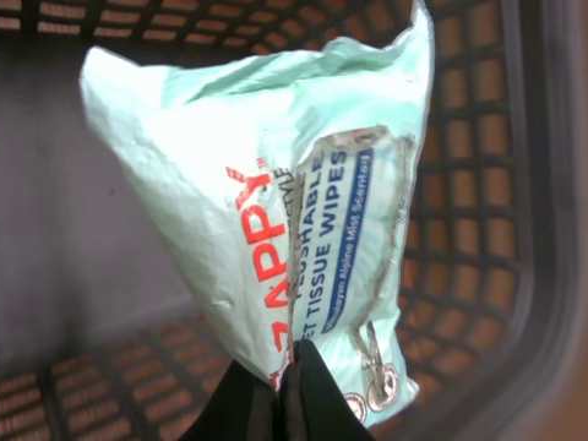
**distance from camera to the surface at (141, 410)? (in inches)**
8.6 in.

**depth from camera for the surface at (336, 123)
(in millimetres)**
85 mm.

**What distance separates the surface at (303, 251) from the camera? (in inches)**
3.4 in.

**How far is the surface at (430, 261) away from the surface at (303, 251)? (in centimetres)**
24.4 cm.

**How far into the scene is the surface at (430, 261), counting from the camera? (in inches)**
12.1 in.

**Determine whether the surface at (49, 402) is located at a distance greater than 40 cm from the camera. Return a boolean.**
False

